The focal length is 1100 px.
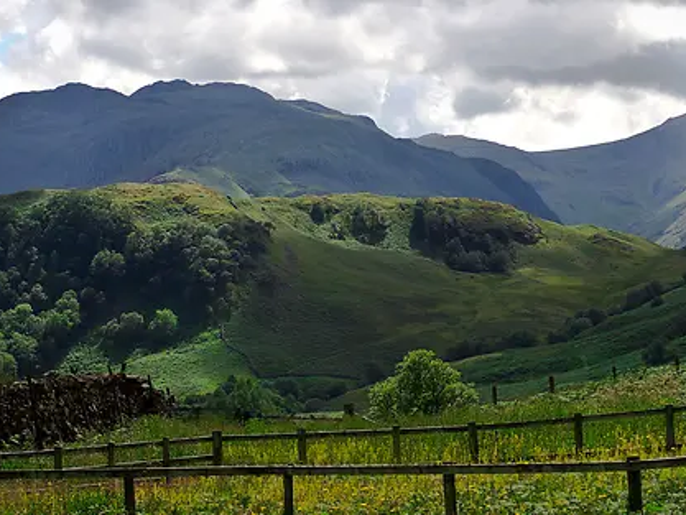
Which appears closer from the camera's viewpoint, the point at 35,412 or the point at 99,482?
the point at 99,482

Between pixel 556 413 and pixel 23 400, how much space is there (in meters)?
21.3

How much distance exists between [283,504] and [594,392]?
48.4 meters

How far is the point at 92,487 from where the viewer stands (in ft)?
79.4

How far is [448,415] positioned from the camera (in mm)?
47028

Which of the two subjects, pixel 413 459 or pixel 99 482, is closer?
pixel 99 482

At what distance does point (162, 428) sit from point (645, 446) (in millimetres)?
26392

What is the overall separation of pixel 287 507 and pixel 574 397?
4626 cm

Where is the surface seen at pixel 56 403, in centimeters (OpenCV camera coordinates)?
(-1245, 637, 4788)

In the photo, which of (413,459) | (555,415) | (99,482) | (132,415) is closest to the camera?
(99,482)

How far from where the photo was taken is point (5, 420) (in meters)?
42.5

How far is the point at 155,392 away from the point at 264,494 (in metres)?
41.6

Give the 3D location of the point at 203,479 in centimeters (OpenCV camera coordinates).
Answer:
(-321, 510, 2528)

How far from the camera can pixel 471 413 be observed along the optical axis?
1902 inches

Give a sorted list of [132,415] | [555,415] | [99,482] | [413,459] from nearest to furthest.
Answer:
[99,482] < [413,459] < [555,415] < [132,415]

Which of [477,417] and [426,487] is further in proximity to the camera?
[477,417]

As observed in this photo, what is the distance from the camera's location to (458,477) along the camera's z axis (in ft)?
78.7

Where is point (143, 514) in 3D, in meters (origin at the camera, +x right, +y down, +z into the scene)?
(-3.64, 4.70, 20.16)

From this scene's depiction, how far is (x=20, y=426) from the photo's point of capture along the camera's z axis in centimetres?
4376

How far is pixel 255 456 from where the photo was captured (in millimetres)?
34189

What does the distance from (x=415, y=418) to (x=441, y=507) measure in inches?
1122

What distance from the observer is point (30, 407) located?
4485 cm

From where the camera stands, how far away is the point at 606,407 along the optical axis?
143ft
